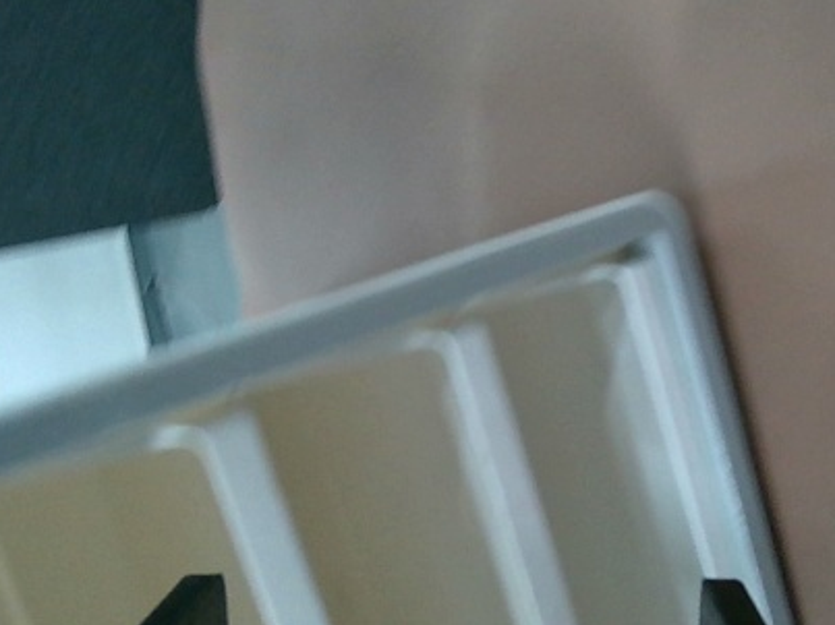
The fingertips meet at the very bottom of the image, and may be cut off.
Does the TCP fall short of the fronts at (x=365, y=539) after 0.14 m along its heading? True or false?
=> False
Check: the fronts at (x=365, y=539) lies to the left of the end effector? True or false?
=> True
